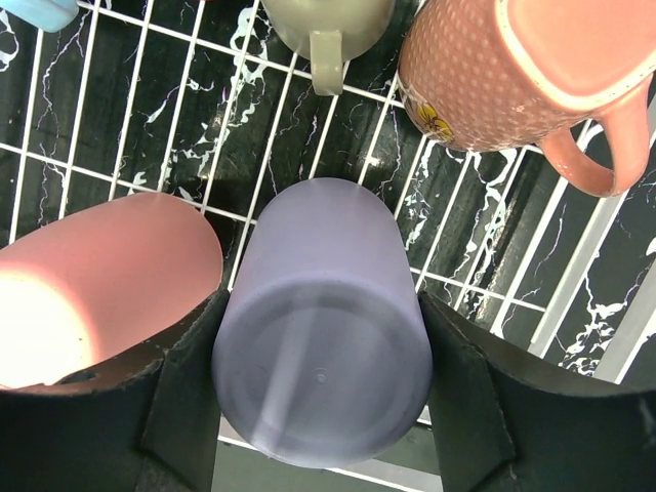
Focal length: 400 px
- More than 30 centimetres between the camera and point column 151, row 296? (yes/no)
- No
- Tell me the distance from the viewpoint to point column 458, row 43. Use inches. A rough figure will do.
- About 5 inches from the camera.
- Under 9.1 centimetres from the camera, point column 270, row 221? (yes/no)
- No
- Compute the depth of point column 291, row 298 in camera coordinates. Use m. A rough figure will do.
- Roughly 0.10 metres.
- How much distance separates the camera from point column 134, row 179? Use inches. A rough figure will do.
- 11 inches.
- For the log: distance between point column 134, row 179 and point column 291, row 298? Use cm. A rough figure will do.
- About 22 centimetres.
